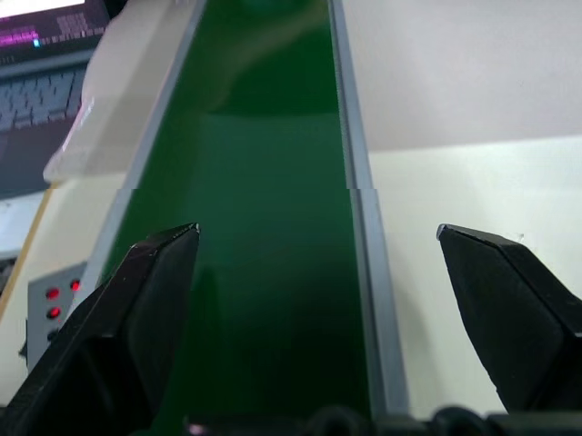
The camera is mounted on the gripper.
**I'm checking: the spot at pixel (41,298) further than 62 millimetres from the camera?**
Yes

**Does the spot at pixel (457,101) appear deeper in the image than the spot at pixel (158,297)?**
Yes

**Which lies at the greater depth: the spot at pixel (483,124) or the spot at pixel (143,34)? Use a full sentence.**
Comparing the spot at pixel (143,34) and the spot at pixel (483,124), the more distant object is the spot at pixel (143,34).

